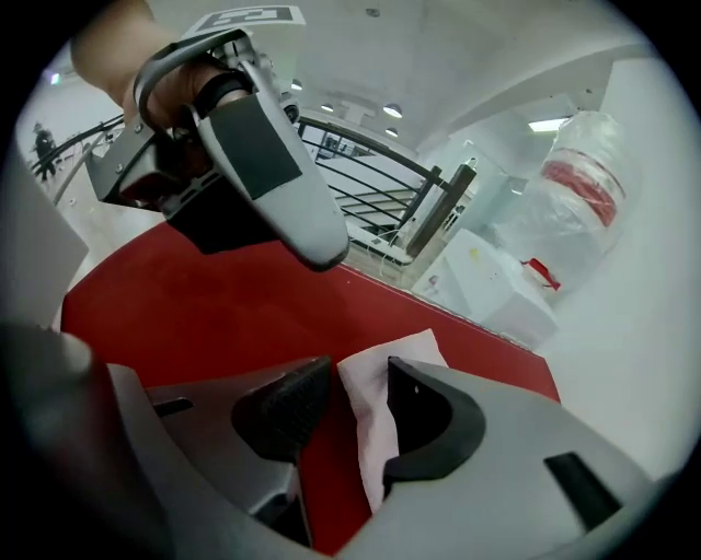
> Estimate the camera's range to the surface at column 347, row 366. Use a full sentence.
The camera sees the surface at column 347, row 366 at a depth of 4.4 in.
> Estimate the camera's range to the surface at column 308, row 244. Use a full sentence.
The camera sees the surface at column 308, row 244 at a depth of 2.5 in.
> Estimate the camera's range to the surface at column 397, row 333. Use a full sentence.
The camera sees the surface at column 397, row 333 at a depth of 6.2 in.
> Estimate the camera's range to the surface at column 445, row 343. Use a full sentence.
The camera sees the surface at column 445, row 343 at a depth of 6.7 in.
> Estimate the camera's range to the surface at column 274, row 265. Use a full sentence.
The camera sees the surface at column 274, row 265 at a depth of 6.3 in.
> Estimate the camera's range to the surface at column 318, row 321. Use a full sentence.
The camera sees the surface at column 318, row 321 at a depth of 5.5 in.
